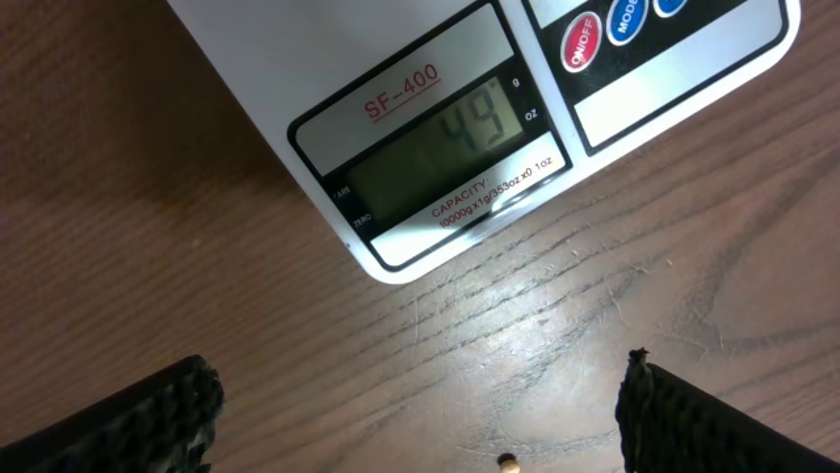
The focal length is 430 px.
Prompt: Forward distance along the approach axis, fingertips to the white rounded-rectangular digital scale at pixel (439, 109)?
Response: 5.5 centimeters

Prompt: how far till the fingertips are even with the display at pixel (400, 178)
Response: 5.3 centimeters

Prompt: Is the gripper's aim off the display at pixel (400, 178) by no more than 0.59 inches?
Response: Nope

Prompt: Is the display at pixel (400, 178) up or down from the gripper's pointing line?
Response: Up

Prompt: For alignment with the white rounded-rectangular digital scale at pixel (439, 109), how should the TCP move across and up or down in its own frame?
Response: Right: 0.6 centimeters; up: 5.1 centimeters

